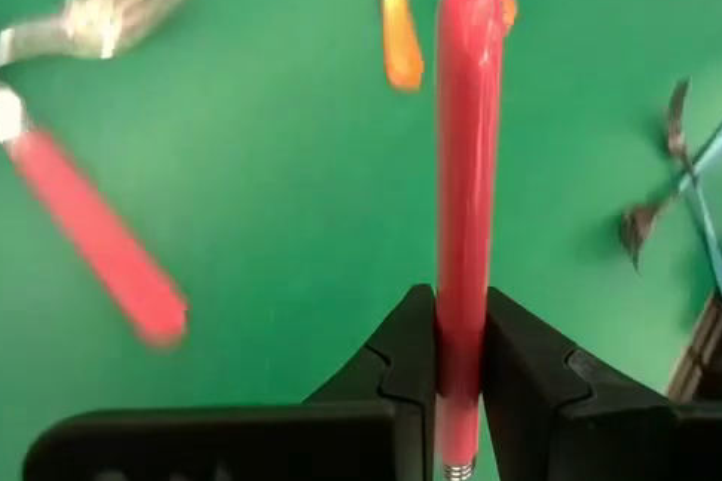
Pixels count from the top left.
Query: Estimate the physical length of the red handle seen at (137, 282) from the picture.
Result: Roughly 10.6 centimetres.
